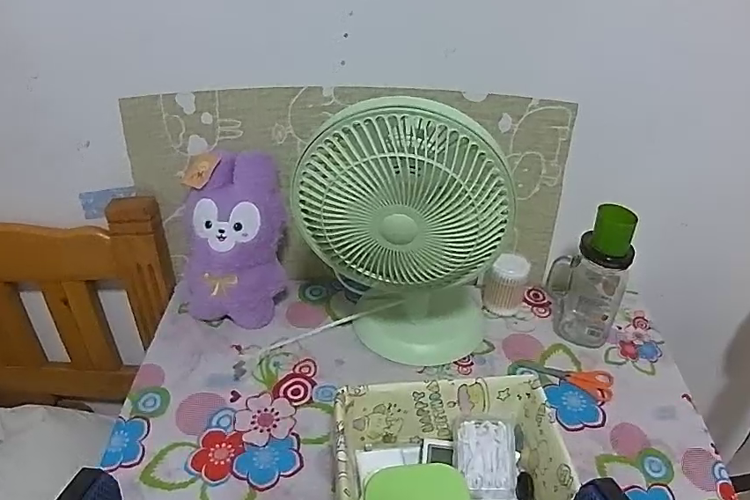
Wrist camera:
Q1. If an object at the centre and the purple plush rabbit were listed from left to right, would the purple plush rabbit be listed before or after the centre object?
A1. Before

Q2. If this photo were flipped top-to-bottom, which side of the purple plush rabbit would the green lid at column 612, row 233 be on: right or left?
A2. Right

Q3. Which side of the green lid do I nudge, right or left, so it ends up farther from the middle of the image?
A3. Left

